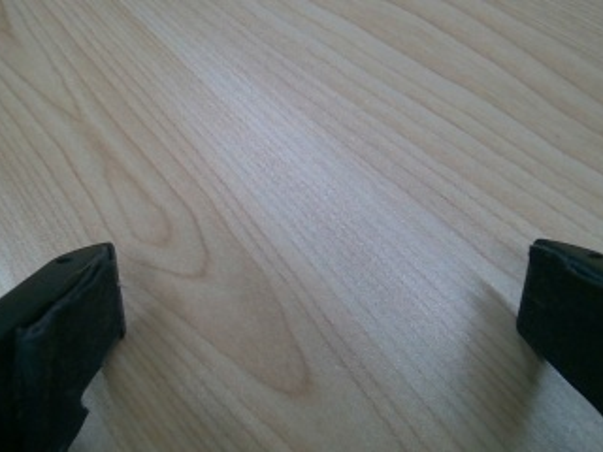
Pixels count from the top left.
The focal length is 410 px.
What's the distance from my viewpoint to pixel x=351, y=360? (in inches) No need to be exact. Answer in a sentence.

Pixel x=351, y=360 appears at a camera distance of 4 inches.

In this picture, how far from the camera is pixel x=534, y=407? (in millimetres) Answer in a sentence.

From the lens, pixel x=534, y=407 is about 91 millimetres away.

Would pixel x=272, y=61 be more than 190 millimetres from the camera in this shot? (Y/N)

N

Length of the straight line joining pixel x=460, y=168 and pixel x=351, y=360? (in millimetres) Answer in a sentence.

The 3D distance between pixel x=460, y=168 and pixel x=351, y=360 comes to 63 millimetres.

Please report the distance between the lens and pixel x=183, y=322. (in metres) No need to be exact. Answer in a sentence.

From the lens, pixel x=183, y=322 is about 0.10 metres away.

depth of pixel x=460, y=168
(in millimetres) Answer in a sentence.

Seen from the camera, pixel x=460, y=168 lies at a depth of 118 millimetres.

